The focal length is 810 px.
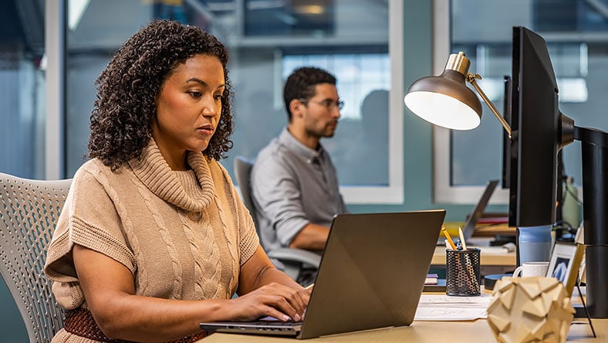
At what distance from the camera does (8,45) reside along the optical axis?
424 centimetres

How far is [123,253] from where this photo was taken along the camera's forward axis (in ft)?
5.14

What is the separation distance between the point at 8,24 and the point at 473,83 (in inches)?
128

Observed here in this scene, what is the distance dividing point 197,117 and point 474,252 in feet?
2.12

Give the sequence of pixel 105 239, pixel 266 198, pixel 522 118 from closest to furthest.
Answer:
pixel 522 118 < pixel 105 239 < pixel 266 198

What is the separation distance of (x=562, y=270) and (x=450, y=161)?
9.07 ft

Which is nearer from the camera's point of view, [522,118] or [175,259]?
[522,118]

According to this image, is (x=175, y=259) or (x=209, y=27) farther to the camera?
(x=209, y=27)

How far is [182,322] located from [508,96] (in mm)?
1437

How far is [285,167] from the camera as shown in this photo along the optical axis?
327cm

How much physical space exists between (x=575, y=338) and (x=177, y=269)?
30.7 inches

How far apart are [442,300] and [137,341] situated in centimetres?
61

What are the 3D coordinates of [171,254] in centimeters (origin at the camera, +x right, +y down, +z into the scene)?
(-27, 17, 163)

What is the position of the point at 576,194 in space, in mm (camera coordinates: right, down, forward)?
(1163, 97, 3436)

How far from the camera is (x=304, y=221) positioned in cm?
314

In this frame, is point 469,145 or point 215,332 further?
point 469,145

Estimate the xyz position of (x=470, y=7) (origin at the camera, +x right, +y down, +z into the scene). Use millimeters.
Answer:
(830, -819, 4023)

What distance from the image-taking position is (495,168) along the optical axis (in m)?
3.99

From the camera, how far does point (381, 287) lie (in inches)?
51.4

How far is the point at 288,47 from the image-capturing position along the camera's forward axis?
13.7 ft

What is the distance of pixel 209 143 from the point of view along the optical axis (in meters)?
1.93

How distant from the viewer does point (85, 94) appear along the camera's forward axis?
429 centimetres

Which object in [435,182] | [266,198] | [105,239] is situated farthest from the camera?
[435,182]
